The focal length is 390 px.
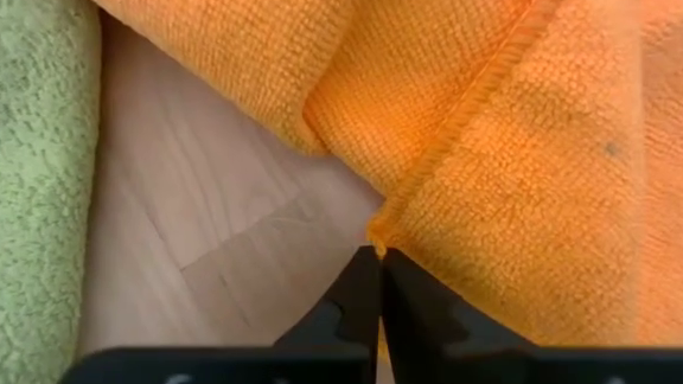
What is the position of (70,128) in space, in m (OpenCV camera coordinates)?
(-0.079, -0.018, 0.114)

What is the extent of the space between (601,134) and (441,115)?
39 millimetres

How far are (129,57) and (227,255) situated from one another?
7.2 centimetres

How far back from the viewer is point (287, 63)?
94 mm

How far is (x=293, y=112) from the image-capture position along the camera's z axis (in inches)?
4.02

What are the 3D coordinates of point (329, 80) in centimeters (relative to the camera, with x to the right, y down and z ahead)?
(-0.3, -3.1, 10.7)

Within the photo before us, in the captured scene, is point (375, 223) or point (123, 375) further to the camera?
point (375, 223)

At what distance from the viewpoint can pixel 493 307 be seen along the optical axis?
0.330 ft

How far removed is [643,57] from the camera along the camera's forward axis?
105 mm

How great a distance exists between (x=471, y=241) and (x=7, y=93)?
0.431 feet

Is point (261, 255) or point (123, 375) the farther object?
point (261, 255)

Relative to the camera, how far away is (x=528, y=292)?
0.322ft

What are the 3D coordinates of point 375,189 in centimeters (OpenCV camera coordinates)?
(1.0, -0.1, 11.8)

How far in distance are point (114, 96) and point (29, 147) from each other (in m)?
0.028

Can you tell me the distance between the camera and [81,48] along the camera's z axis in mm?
115

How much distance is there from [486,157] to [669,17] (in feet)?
0.215

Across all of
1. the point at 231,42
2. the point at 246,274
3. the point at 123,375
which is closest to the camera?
the point at 123,375

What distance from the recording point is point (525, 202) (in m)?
0.096

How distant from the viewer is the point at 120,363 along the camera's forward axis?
0.113 feet

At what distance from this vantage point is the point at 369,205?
11.7 centimetres

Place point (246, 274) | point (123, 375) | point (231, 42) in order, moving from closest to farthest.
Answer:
point (123, 375) < point (231, 42) < point (246, 274)

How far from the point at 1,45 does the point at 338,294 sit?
0.371 feet
